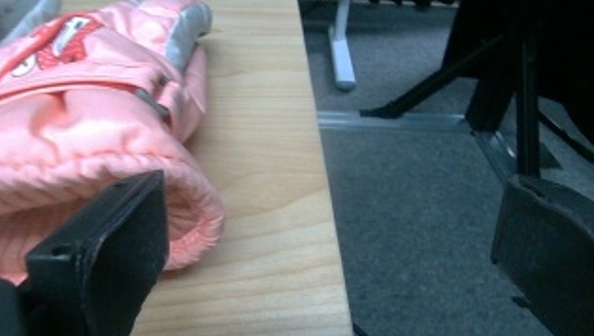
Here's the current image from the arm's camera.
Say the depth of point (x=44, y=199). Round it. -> roughly 10 cm
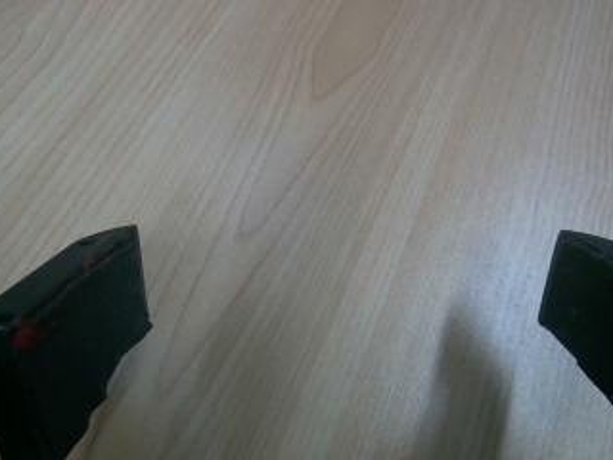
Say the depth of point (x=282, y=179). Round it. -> roughly 14 cm
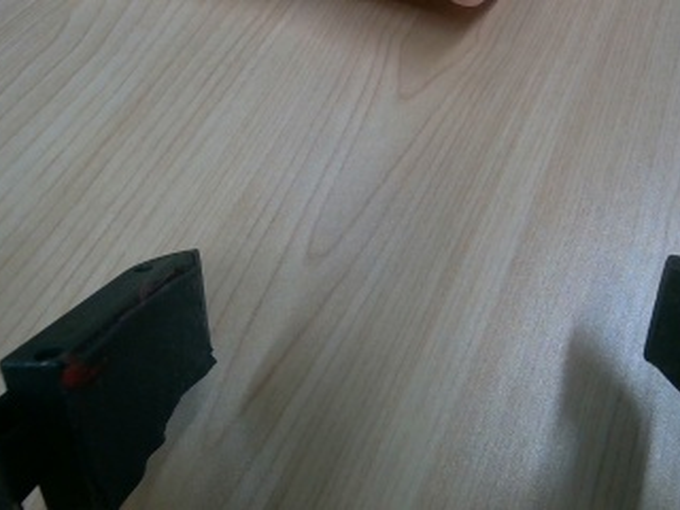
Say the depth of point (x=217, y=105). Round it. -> roughly 15 cm
